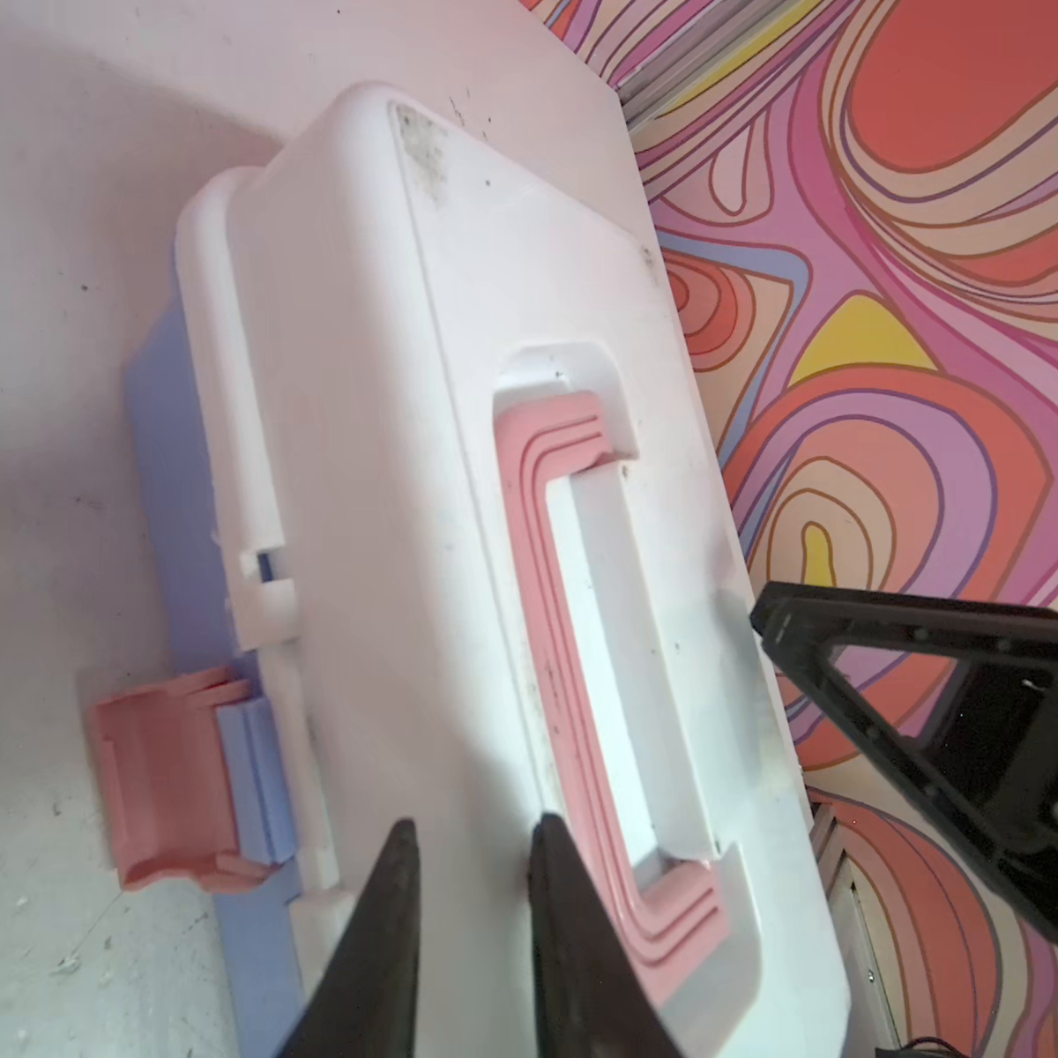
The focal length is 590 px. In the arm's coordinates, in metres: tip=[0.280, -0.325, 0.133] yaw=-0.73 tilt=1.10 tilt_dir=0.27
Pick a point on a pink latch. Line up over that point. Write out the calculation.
Pink latch: at (157, 787)
Where the gripper would land: (433, 857)
Error right in the image ≈ -0.011 m
Error up in the image ≈ 0.010 m
Image right, in the arm's axes = (cos(yaw), sin(yaw)) = (cos(-0.73), sin(-0.73)) = (0.745, -0.667)
Image up, in the arm's axes = (-sin(yaw), cos(yaw)) = (0.667, 0.745)
Move = error right × image right + error up × image up = -0.011 × (0.745, -0.667) + 0.010 × (0.667, 0.745) = (-0.002, 0.015) m
Target = tip + move = (0.280, -0.325) + (-0.002, 0.015) = (0.278, -0.310) m
Distance to move = √((-0.002)² + 0.015²) = 0.015 m
Lined up before moving (within 0.02 m)? 0.015 < 0.02, so yes
